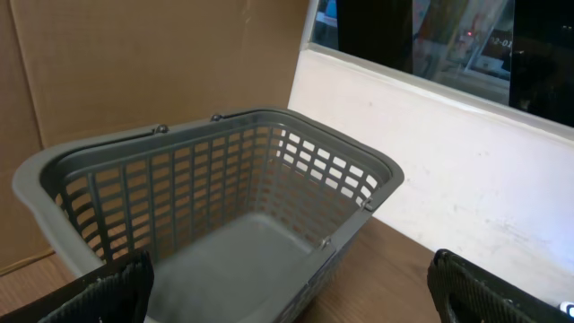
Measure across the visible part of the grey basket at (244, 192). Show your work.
True size: about 32.5 cm
Edge pixels: (35, 215), (370, 215)
Size in pixels = 370 - 35 = 335 px
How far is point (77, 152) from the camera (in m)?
0.323
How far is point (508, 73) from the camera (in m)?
0.581
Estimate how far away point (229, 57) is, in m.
0.626
